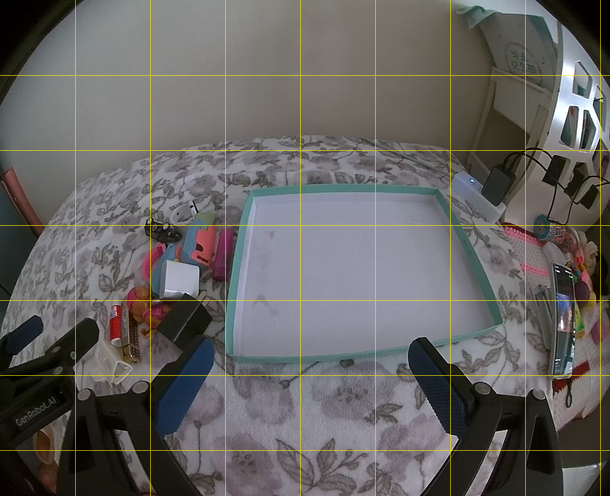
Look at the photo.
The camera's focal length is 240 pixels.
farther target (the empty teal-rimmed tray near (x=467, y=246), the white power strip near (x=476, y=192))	white power strip
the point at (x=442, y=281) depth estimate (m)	0.254
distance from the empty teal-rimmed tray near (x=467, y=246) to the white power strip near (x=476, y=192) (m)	0.154
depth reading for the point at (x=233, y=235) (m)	0.307
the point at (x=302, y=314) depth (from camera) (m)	0.238
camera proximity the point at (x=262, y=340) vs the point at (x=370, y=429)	point at (x=370, y=429)
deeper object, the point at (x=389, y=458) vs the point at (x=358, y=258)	point at (x=358, y=258)
